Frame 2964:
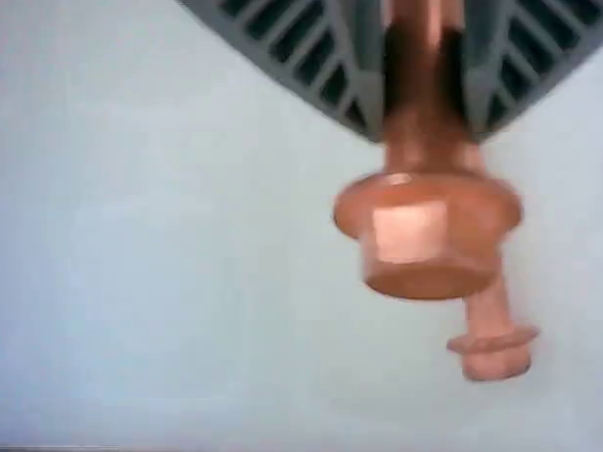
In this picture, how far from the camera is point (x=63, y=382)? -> 7.4 in
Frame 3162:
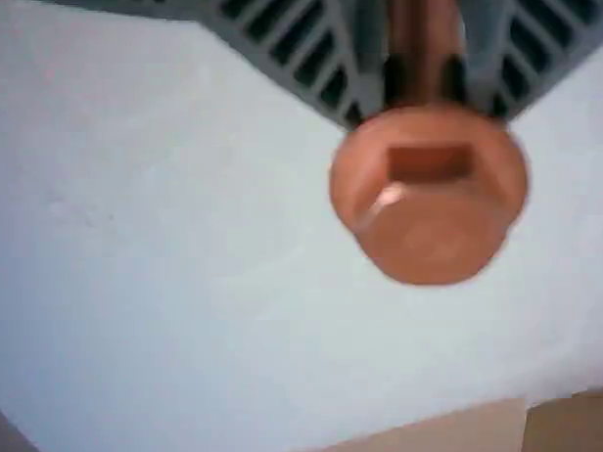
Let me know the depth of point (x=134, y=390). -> 8.6 in
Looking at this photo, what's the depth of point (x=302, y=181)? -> 11.6 in
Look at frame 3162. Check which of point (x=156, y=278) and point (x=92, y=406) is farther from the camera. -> Point (x=156, y=278)
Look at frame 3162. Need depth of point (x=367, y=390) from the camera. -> 9.9 in
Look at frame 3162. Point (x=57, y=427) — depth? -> 8.0 in
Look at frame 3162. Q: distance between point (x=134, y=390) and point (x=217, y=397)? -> 1.6 in
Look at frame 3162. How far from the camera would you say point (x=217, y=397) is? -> 9.0 in
